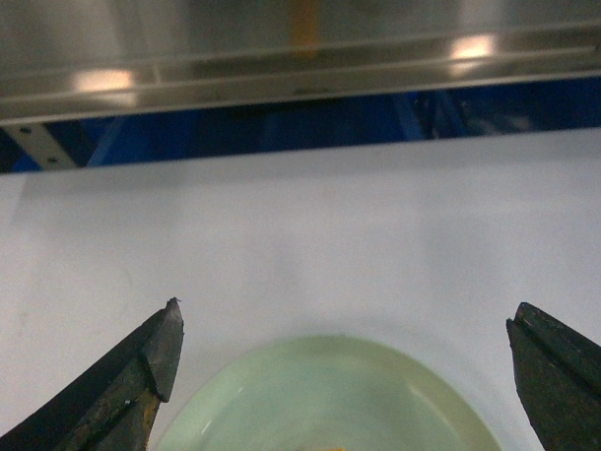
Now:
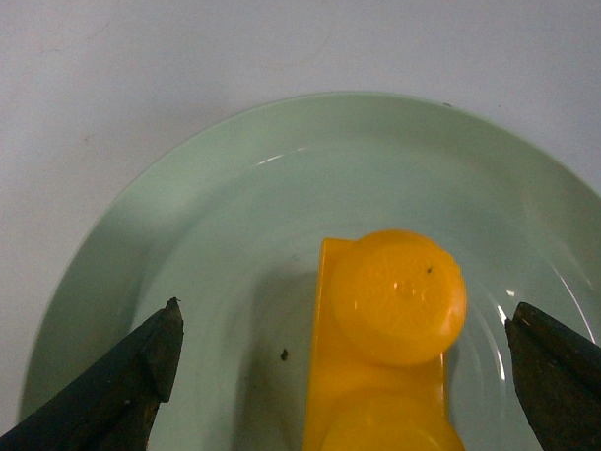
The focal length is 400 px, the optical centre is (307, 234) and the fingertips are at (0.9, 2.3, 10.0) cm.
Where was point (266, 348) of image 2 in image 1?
out of view
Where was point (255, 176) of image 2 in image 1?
[239, 399]
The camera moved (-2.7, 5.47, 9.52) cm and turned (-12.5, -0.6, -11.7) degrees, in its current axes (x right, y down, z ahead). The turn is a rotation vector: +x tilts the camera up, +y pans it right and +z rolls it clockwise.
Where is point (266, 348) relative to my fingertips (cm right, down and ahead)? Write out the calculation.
Same point in image 1: out of view, so can't triangulate
Depth: about 12.2 cm
Right of the camera = (x - centre x) * depth / focal length = (266 - 307) * 12.2 / 400 = -1.3 cm
Down from the camera = (y - centre y) * depth / focal length = (348 - 234) * 12.2 / 400 = 3.5 cm
From the fingertips = (right, down, depth) - fingertips = (-1.3, 3.5, 12.2) - (0.9, 2.3, 10.0) = (-2.2, 1.2, 2.2) cm
Would closing now pinch that exact spot? no
